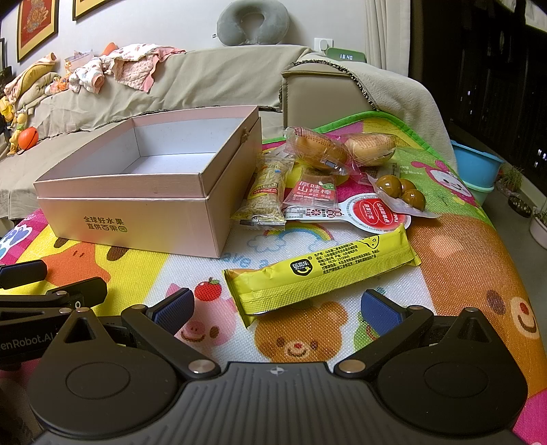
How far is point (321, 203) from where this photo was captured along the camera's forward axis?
0.706 feet

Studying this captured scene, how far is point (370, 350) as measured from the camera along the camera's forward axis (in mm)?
63

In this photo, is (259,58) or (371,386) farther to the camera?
(259,58)

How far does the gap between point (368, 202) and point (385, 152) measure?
0.083 meters

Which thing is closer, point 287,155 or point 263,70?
point 287,155

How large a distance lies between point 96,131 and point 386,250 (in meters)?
1.281

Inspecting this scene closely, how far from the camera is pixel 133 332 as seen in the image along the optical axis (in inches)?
2.72

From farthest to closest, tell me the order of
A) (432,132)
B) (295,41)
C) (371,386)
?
(295,41)
(432,132)
(371,386)

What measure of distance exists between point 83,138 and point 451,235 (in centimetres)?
127.8

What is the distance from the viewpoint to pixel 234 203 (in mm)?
208

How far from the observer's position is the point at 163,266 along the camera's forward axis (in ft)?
0.576

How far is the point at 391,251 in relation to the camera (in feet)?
0.519

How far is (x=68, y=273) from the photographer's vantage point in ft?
0.534

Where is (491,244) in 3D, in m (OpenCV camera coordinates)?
(0.211, 0.013, 0.185)

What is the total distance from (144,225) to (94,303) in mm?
69

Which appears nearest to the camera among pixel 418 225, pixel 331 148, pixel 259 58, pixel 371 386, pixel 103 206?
pixel 371 386

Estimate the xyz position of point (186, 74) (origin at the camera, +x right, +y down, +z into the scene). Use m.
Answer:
(-0.382, -0.661, 0.877)

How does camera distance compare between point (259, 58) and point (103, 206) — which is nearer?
point (103, 206)

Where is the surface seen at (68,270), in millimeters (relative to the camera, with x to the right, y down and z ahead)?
(-183, 34, 166)

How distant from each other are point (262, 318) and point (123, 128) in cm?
31.8

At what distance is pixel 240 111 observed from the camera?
29.0cm

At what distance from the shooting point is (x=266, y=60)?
0.828 meters

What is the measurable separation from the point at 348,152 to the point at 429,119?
22.0cm
